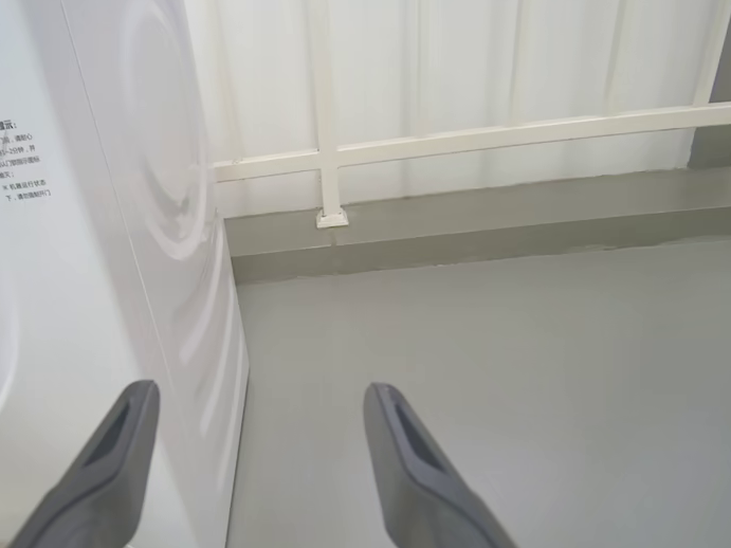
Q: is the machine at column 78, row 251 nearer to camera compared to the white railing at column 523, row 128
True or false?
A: true
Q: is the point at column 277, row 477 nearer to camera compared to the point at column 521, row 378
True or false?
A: true
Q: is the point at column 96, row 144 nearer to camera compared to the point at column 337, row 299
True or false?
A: true
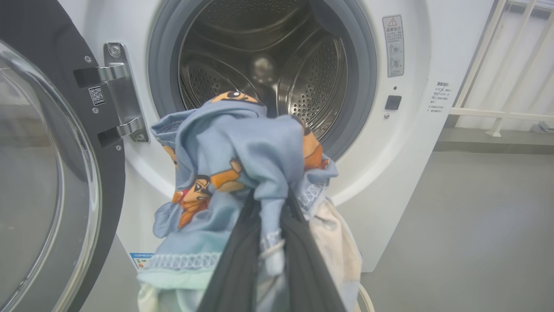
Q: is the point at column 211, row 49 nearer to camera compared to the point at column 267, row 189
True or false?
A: false
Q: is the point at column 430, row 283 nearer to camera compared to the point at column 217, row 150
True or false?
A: false
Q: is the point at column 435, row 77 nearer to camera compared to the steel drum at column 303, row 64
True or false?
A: true
